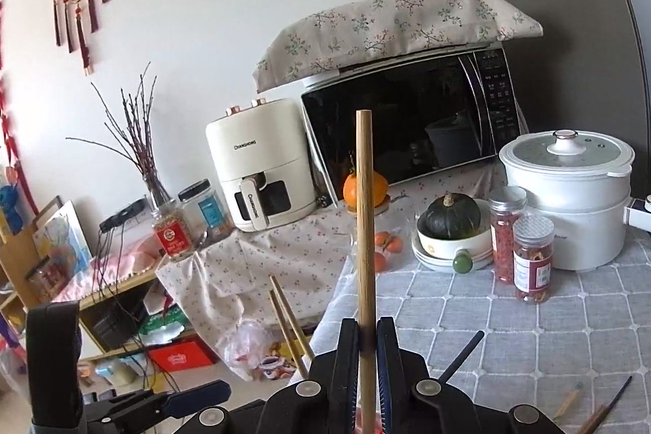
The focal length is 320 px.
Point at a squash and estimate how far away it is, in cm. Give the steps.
Location: (453, 215)
Edge pixels: (420, 216), (481, 216)
Apparent span = 481 − 420 = 61 px
Actual span ≈ 10.7 cm
Depth = focal length × actual span / apparent span = 320 × 10.7 / 61 = 56.1 cm
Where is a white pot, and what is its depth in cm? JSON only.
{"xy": [575, 176], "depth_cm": 34.2}
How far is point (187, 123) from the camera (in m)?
0.80
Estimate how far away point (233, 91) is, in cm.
78.7
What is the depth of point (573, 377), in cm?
29.1
